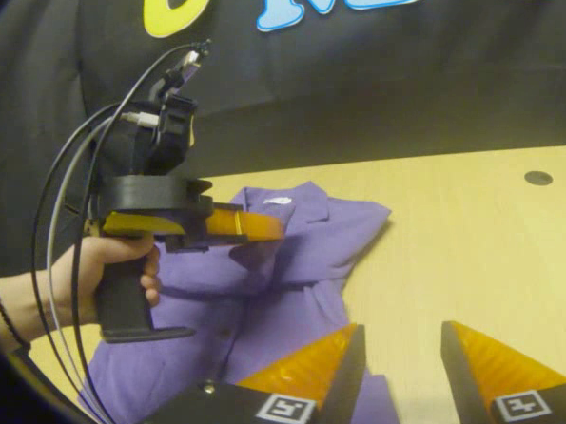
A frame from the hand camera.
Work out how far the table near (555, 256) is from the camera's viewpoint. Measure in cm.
About 24.9 centimeters from the camera.
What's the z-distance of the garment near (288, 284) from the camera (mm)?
Around 368 millimeters.
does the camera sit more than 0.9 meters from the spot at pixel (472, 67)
no
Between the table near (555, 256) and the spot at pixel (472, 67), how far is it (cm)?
I get 41.9 centimeters.
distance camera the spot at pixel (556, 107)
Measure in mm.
389 millimeters or so.
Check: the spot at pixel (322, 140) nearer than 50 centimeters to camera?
no
